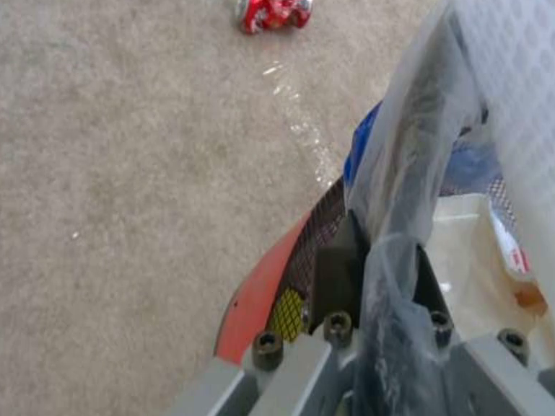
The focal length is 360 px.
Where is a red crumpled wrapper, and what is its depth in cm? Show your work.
Location: (276, 5)
Edge pixels: (236, 6), (311, 11)
Apparent size = √((311 − 236)² + (11 − 6)²) = 75 px
True size ≈ 12.0 cm
Distance = focal length × true size ÷ apparent size = 360 × 12.0 ÷ 75 = 57.6 cm
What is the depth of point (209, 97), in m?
0.504
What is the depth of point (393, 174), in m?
0.120
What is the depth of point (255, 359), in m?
0.092
